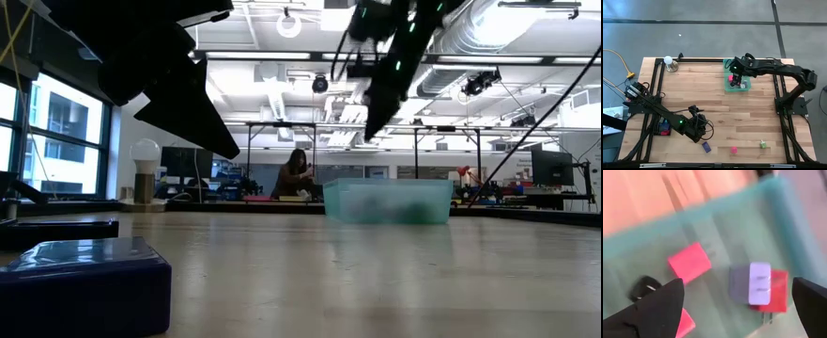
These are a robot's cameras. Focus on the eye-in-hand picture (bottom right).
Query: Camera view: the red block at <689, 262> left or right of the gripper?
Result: left
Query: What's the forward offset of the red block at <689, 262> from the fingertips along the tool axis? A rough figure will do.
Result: roughly 10 centimetres
